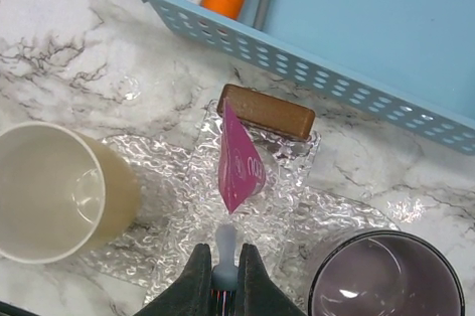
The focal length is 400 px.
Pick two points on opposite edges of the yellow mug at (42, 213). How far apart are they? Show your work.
Real span ≈ 7.9 cm
Edges: (42, 263), (44, 123)
Apparent span = √((44 − 42)² + (263 − 123)²) = 140 px
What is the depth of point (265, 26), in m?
0.312
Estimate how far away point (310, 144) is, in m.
0.248
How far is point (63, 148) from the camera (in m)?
0.261
